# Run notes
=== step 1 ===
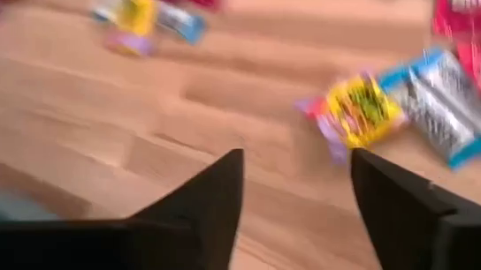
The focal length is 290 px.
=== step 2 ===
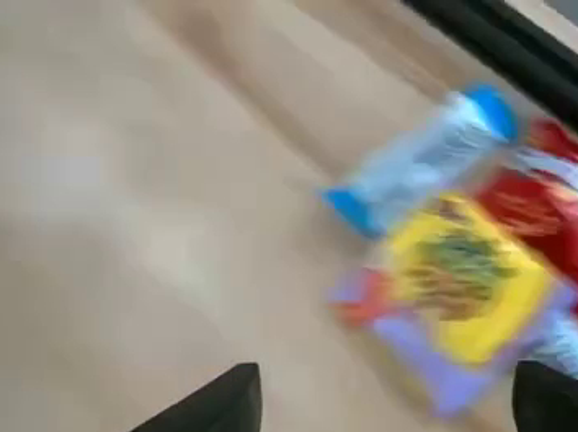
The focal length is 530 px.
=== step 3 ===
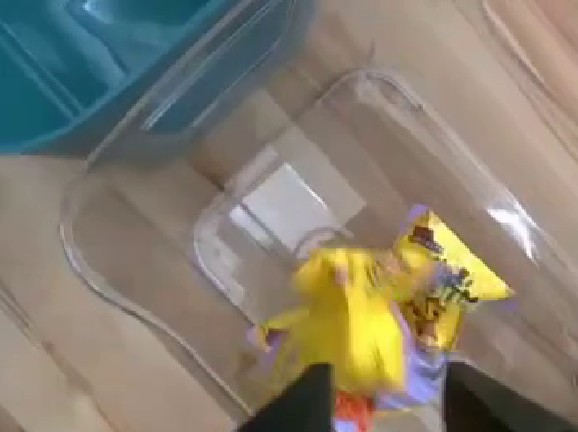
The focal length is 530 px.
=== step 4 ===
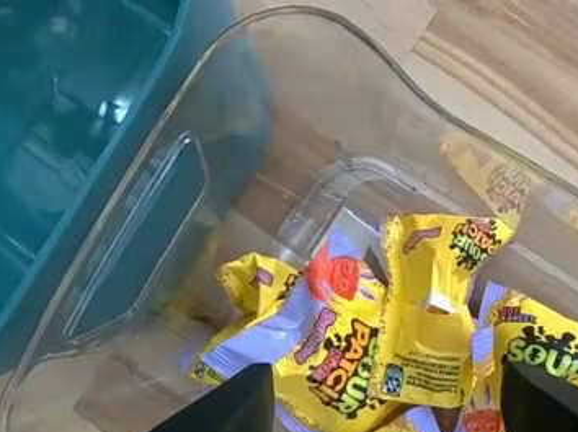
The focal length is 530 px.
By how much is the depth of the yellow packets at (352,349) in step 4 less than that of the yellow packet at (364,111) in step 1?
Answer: 1.5 in
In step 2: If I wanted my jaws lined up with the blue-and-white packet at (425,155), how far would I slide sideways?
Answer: right by 1.0 in
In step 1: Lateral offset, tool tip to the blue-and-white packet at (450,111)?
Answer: right by 5.2 in
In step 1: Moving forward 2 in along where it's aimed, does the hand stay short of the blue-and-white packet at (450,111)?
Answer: yes
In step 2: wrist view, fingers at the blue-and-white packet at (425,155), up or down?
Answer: up
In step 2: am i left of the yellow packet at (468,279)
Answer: yes
